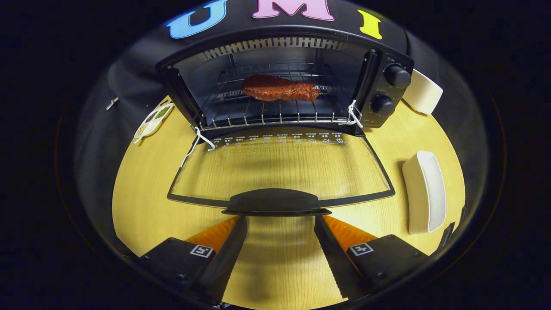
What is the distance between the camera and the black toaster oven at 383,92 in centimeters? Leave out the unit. 13.4
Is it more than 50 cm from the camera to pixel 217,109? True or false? False
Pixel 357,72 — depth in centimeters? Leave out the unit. 13.5
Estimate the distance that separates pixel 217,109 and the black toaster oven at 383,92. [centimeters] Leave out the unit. 28.8
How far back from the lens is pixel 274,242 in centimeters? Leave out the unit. 15.0
